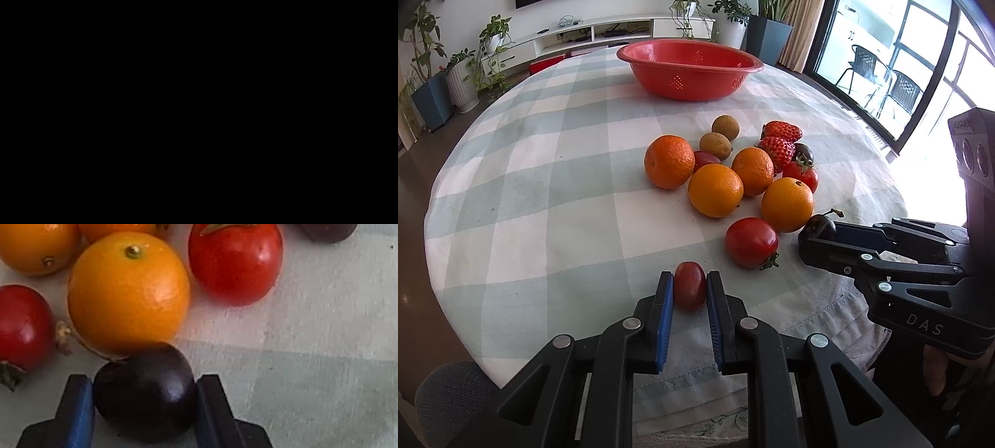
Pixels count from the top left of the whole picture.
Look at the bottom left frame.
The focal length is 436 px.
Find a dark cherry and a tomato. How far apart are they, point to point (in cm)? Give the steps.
Dark cherry: pixel (145, 402), depth: about 10.8 cm
Tomato: pixel (10, 327), depth: about 13.5 cm
Offset in the image plane: about 4.6 cm
Depth offset = 13.5 - 10.8 = 2.7 cm
Distance = sqrt(offset in the image plane^2 + depth offset^2) = sqrt(4.6^2 + 2.7^2) = 5.3 cm
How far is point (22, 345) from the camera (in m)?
0.134
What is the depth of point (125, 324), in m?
0.123
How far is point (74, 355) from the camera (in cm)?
14.9
